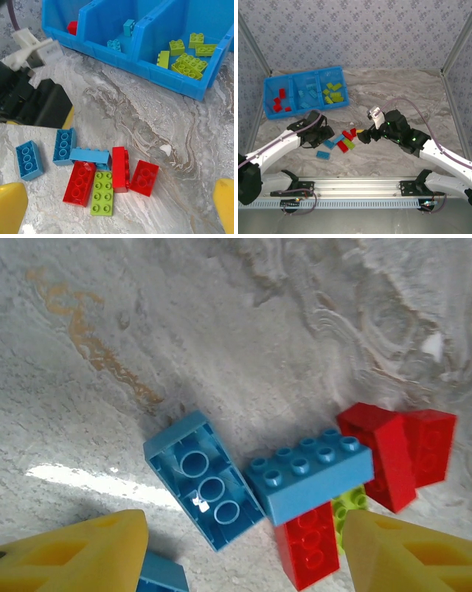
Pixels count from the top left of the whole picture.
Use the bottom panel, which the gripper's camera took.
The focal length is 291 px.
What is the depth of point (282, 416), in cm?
16.6
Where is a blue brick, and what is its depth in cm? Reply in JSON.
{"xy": [311, 474], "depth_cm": 14.5}
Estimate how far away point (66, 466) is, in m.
0.132
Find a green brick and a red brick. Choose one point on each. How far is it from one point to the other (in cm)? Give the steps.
Green brick: pixel (352, 503), depth ~ 19.1 cm
Red brick: pixel (311, 555), depth ~ 17.3 cm
Offset in the image plane ~ 4.1 cm
Depth offset = 19.1 - 17.3 = 1.8 cm
Total distance = sqrt(offset in the image plane**2 + depth offset**2) = sqrt(4.1**2 + 1.8**2) = 4.5 cm
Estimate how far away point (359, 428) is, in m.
0.163
